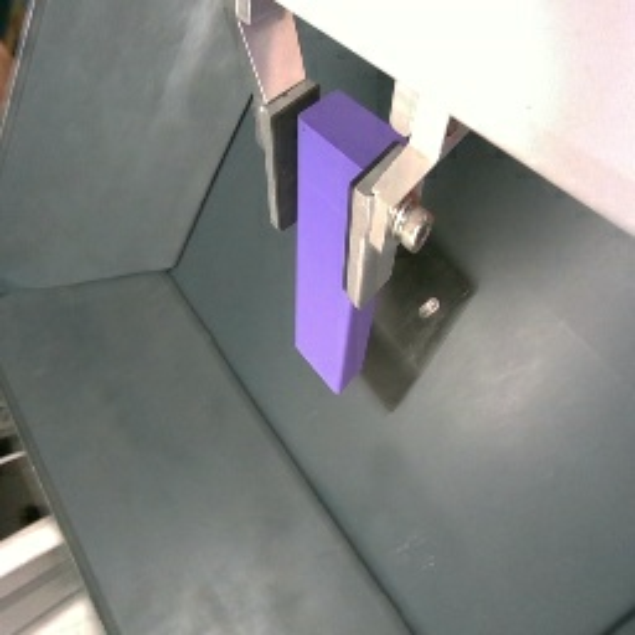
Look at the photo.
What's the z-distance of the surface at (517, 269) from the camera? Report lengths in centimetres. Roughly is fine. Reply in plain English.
The distance from the camera to the surface at (517, 269) is 32 centimetres.
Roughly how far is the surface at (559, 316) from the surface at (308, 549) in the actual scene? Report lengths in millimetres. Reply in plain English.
The vector from the surface at (559, 316) to the surface at (308, 549) has a length of 280 millimetres.
